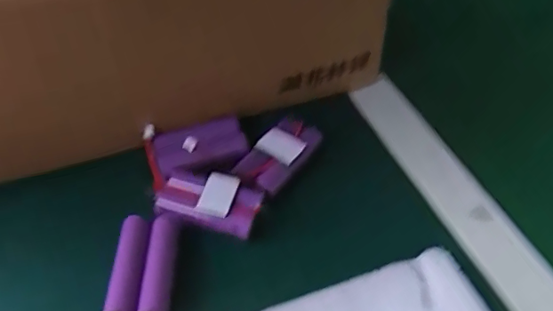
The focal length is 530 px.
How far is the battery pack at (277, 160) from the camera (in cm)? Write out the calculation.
Endpoints: (302, 120), (244, 183)
Real span ≈ 6.1 cm
Span in pixels = sqrt((302 - 244)^2 + (183 - 120)^2) = 86 px
Depth = focal length * real span / span in pixels = 530 * 6.1 / 86 = 37.6 cm
